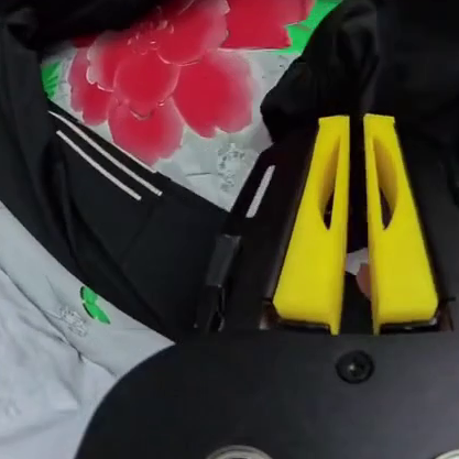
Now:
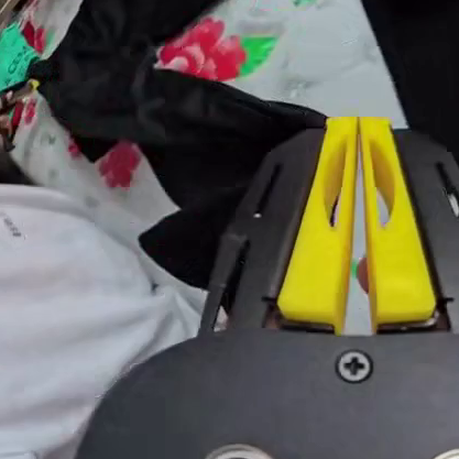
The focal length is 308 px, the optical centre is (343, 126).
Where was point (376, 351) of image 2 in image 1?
on the gripper
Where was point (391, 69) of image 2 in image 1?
out of view
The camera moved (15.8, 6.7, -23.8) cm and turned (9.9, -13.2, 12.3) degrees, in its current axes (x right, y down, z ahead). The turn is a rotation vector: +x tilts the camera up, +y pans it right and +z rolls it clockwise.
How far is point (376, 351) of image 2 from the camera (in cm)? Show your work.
In image 1: it moves with the camera, so can't triangulate
Estimated depth ≈ 4.7 cm
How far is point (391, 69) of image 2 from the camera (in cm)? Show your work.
In image 1: out of view, so can't triangulate
Estimated depth ≈ 39.7 cm
